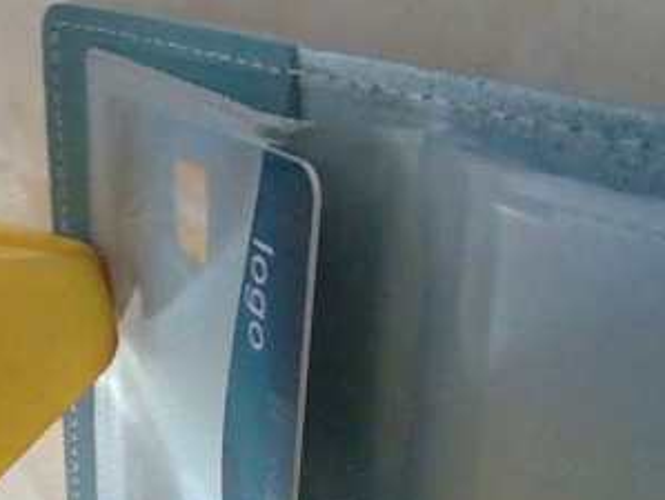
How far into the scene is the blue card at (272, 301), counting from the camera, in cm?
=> 9.2cm.
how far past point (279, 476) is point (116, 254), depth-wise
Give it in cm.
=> 3.4cm.
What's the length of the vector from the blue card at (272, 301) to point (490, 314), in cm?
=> 2.5cm.
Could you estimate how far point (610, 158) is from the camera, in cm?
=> 7.4cm.
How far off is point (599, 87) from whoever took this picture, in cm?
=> 8.4cm.
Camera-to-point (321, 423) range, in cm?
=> 9.4cm.
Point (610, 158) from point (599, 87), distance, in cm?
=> 1.2cm.
